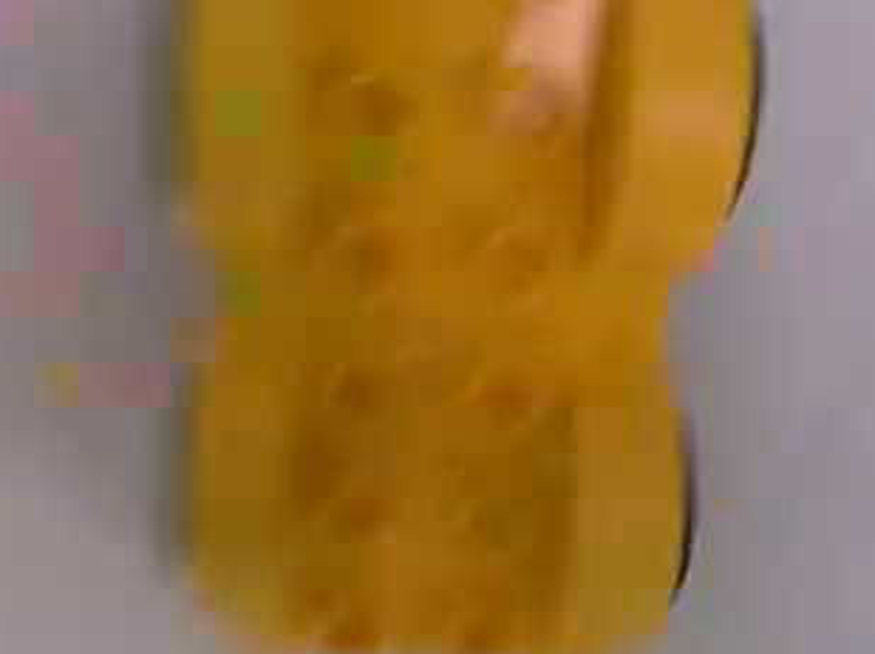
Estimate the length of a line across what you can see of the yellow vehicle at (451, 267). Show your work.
Real size ≈ 5.0 cm
Edge pixels: (211, 255), (681, 279)
Apparent size = √((681 − 211)² + (279 − 255)²) = 471 px
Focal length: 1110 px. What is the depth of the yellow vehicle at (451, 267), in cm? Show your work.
Distance from the camera = focal length × real size / apparent size = 1110 × 5.0 / 471 = 11.8 cm
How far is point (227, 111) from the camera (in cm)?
11.0
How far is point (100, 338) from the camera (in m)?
0.147
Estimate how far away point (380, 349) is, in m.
0.120
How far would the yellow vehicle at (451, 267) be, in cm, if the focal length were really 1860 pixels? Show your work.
Distance from the camera = focal length × real size / apparent size = 1860 × 5.0 / 471 = 19.7 cm
